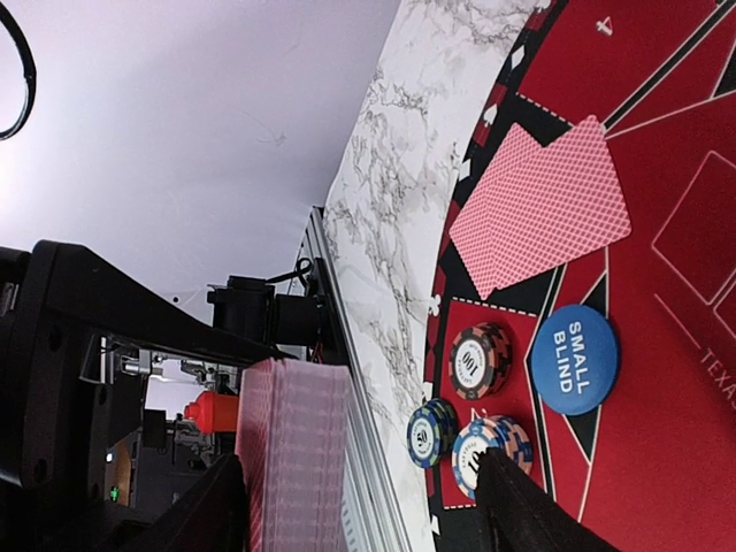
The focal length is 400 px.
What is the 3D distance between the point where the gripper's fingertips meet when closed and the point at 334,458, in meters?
0.026

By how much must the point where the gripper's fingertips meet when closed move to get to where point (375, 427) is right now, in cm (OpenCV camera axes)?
(1.4, 8.4, 23.8)

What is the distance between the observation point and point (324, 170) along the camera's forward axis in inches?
23.90

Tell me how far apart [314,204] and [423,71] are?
34.7 cm

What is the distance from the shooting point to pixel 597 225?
0.153 metres

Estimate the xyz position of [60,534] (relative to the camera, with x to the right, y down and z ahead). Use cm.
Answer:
(-9.2, 8.1, 8.0)

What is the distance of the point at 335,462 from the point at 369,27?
53.1 cm

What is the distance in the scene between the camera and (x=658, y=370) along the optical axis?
116mm

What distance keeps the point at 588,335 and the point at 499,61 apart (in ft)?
0.609

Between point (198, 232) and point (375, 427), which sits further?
point (198, 232)

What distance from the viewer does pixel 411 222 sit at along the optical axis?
1.065ft

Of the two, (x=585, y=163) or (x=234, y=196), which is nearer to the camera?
(x=585, y=163)

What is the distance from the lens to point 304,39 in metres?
0.462

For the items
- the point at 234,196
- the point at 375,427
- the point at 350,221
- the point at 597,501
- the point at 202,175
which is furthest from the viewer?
the point at 234,196

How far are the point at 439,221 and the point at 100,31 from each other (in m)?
0.505

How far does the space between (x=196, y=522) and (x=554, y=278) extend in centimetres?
17.4

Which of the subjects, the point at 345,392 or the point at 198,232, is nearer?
the point at 345,392

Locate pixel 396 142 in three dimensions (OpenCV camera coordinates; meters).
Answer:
(0.036, -0.127, 0.370)

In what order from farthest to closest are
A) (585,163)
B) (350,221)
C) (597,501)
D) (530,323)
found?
(350,221)
(530,323)
(585,163)
(597,501)

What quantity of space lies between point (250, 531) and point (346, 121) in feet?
1.816

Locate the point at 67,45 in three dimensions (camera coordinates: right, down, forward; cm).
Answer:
(-40.1, -31.3, 38.0)

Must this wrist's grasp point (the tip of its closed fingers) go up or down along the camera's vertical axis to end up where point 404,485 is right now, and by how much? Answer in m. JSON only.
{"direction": "down", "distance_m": 0.109}

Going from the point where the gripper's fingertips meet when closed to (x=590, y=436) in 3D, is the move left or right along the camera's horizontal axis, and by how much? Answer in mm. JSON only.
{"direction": "right", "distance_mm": 97}

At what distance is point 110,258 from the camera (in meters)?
0.636

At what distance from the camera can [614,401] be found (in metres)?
0.132

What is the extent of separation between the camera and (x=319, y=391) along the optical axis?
7.7 cm

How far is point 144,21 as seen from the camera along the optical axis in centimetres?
39.5
